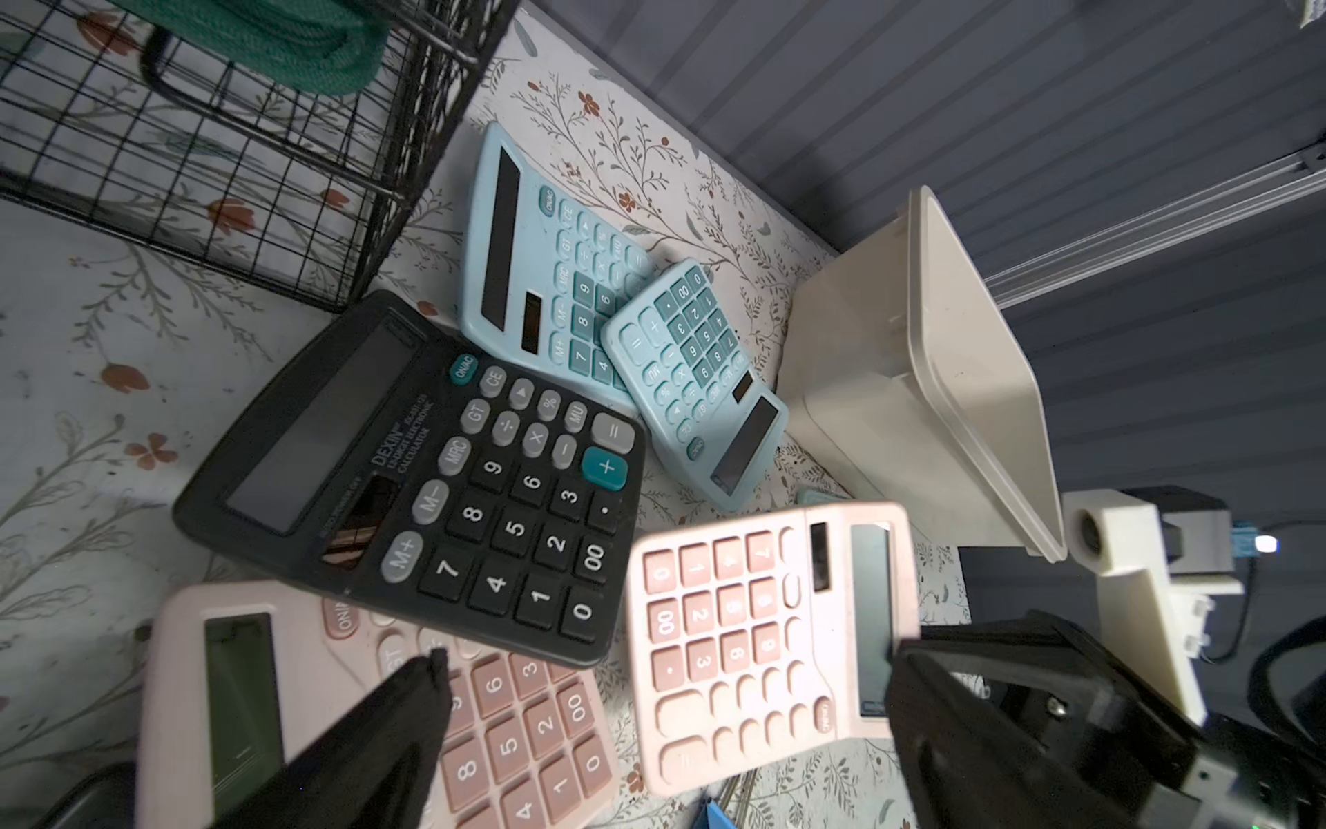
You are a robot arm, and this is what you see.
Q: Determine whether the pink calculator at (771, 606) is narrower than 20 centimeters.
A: Yes.
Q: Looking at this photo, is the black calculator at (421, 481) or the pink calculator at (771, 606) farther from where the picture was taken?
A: pink calculator
